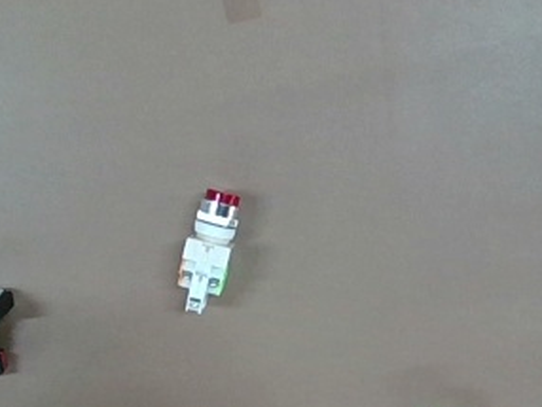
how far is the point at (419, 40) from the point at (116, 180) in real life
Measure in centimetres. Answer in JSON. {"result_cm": 22.9}
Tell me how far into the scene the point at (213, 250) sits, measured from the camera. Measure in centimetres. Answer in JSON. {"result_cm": 49.6}
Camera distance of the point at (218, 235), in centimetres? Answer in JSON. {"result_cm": 50.0}
